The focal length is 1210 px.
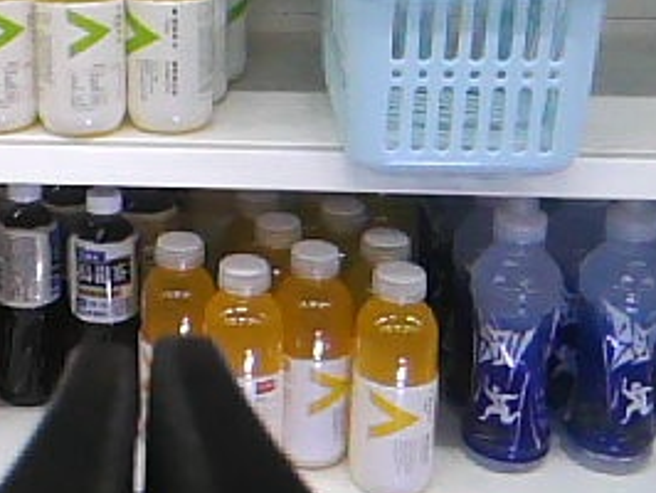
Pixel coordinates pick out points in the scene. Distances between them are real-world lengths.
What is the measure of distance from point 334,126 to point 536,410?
0.295 meters

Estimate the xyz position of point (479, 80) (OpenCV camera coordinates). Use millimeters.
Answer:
(96, -107, 798)

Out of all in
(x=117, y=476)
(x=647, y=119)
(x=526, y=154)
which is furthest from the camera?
(x=647, y=119)

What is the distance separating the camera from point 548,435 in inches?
41.94

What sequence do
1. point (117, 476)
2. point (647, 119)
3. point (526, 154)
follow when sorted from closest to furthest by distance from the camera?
point (117, 476) < point (526, 154) < point (647, 119)

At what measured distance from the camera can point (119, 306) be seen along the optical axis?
1022 mm

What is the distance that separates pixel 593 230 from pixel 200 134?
0.342 meters

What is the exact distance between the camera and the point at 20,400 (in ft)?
3.535

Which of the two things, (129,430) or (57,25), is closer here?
(129,430)

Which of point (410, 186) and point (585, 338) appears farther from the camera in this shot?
point (585, 338)

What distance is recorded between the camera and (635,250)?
1.009 meters

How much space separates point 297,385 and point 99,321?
177 millimetres

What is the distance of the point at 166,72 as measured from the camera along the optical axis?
2.816 ft

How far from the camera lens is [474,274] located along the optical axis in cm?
101.4

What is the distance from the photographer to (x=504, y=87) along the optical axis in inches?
31.60

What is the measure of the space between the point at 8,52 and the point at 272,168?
0.206 metres

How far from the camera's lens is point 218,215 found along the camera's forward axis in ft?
3.531

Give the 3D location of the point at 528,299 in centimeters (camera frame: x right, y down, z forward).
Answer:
(15.4, 4.0, 100.0)

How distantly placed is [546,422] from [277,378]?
0.769ft

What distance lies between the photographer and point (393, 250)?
1000 mm

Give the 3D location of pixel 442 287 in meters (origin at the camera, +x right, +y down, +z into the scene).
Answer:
(0.098, 0.035, 1.106)

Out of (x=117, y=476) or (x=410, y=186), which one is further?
(x=410, y=186)

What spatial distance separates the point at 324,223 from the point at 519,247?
0.161 metres
